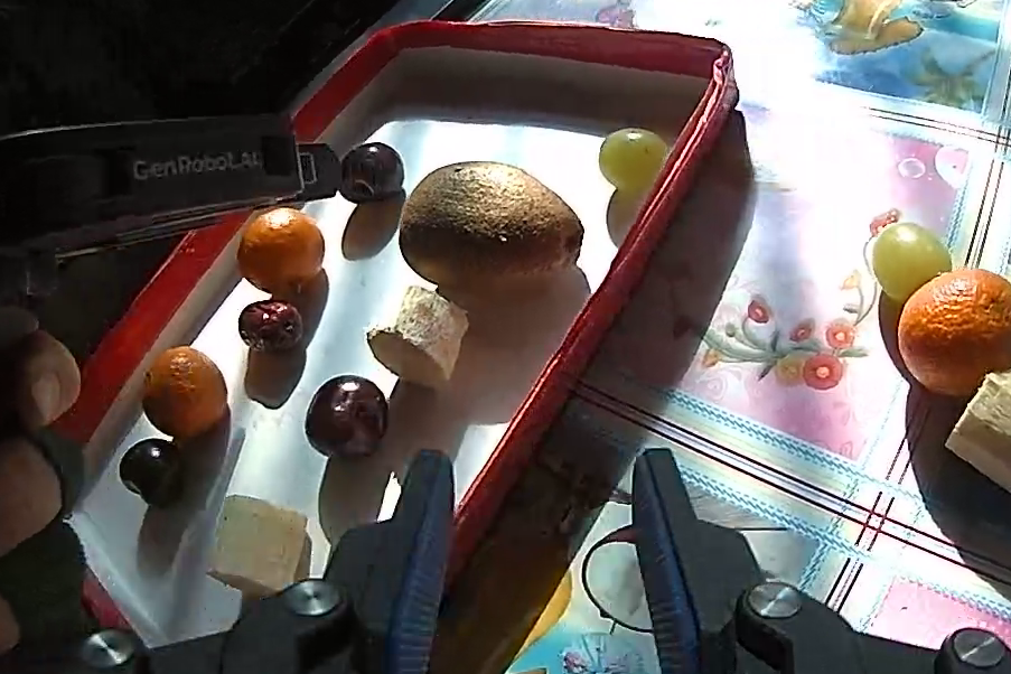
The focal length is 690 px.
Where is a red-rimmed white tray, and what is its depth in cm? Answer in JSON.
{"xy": [637, 245], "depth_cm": 20.1}
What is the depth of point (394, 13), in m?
0.422
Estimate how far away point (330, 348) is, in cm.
25.5
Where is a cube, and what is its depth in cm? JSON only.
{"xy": [1009, 427], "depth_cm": 13.2}
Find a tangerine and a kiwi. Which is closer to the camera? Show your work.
Tangerine: pixel (962, 331), depth ≈ 14.5 cm
Kiwi: pixel (492, 234), depth ≈ 21.4 cm
Depths: 14.5 < 21.4
Closer: tangerine
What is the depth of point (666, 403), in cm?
19.9
